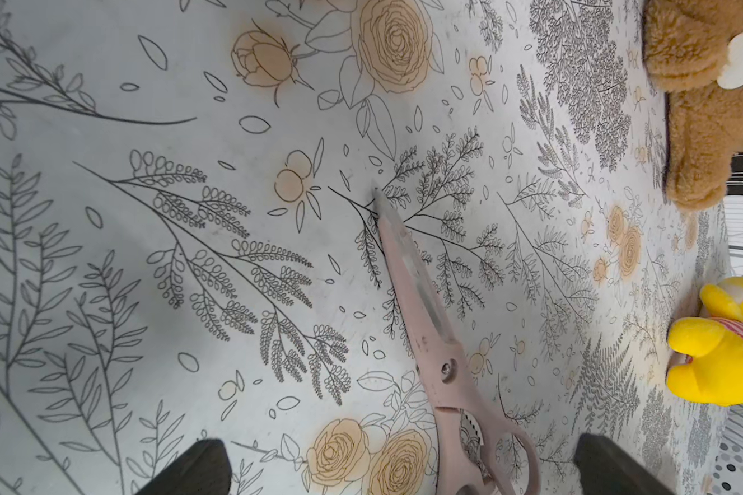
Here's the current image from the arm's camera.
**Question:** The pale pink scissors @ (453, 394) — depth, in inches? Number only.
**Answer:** 7.4

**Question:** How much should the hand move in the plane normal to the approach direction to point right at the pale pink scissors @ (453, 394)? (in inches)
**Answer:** 1.2 right, 2.4 down

